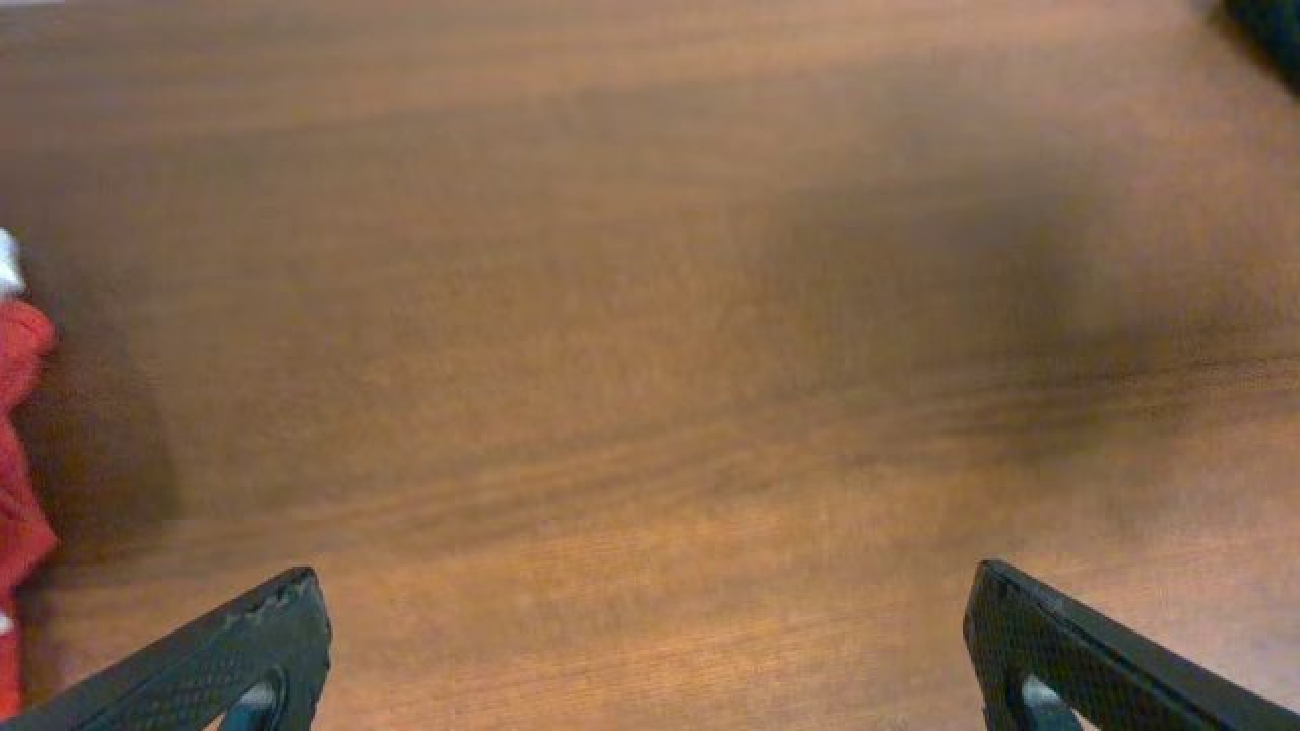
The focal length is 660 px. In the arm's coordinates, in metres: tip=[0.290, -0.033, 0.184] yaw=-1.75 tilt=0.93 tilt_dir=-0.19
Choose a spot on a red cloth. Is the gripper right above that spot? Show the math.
Red cloth: pixel (33, 539)
Where the gripper would land: (639, 668)
Offset right in the picture ≈ -0.260 m
Offset up in the picture ≈ 0.046 m
Picture right, in the arm's axes = (cos(yaw), sin(yaw)) = (cos(-1.75), sin(-1.75)) = (-0.178, -0.984)
Picture up, in the arm's axes = (-sin(yaw), cos(yaw)) = (0.984, -0.178)
Move = offset right · picture right + offset up · picture up = -0.260 · (-0.178, -0.984) + 0.046 · (0.984, -0.178) = (0.092, 0.248) m
Goal = tip + move = (0.290, -0.033) + (0.092, 0.248) = (0.382, 0.215) m
Distance to move = √(0.092² + 0.248²) = 0.265 m
Lined up (within 0.02 m)? 0.265 ≥ 0.02, so no
